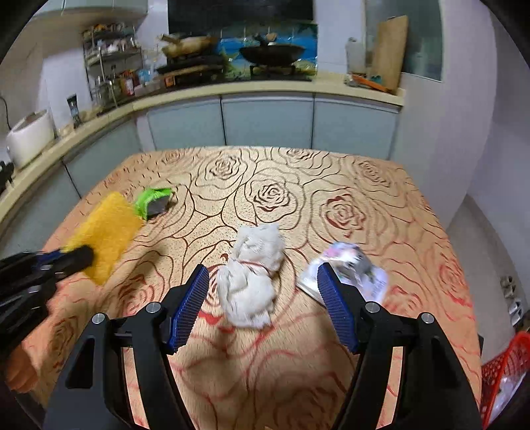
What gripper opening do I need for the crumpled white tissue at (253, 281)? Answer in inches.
I'd estimate 1.6 in.
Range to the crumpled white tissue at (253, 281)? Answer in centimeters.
The depth is 14.7 cm.
